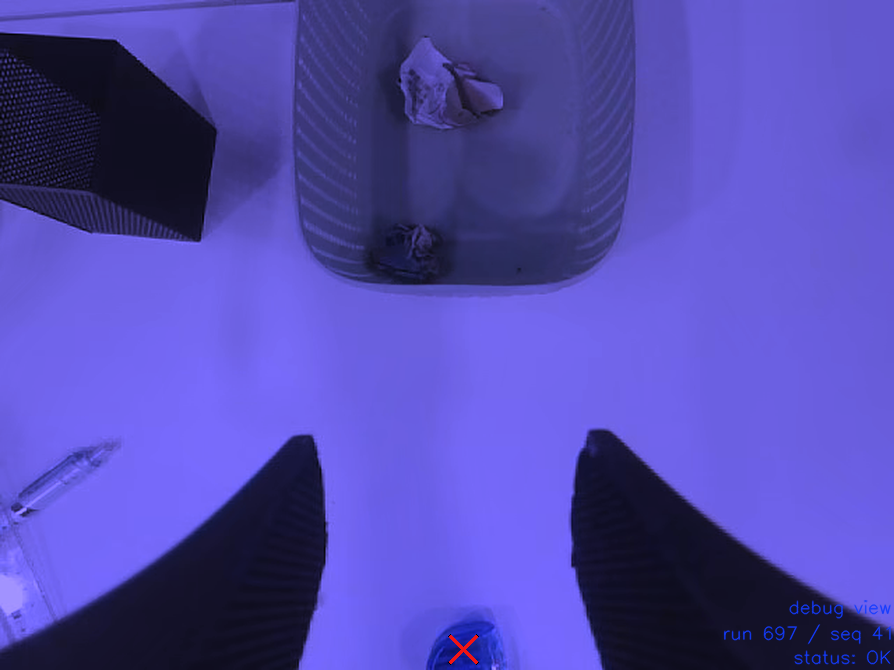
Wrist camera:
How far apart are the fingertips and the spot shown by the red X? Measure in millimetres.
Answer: 280 millimetres
